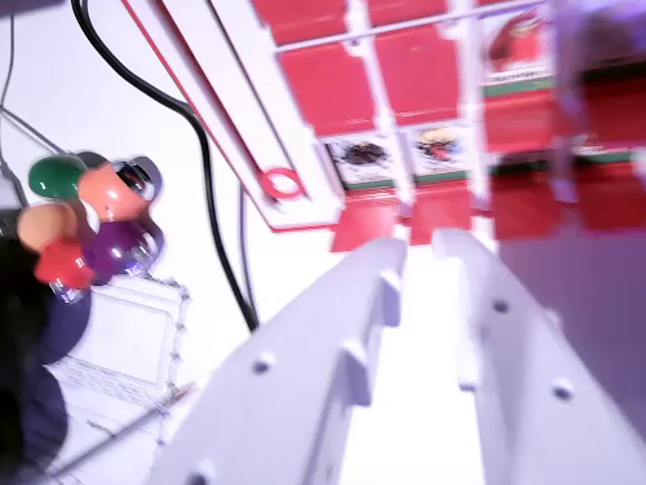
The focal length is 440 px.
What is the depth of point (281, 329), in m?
0.07
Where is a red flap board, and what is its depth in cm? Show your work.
Pixel: (419, 44)
Endpoints: (384, 80), (457, 68)
Span in the image = √((457 − 384)² + (80 − 68)²) = 74 px
Physical span ≈ 2.5 cm
Depth = focal length × physical span / span in the image = 440 × 2.5 / 74 = 14.9 cm
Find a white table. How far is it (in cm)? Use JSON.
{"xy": [82, 120], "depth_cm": 25.3}
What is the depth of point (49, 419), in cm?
26.1
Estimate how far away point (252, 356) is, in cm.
6.6
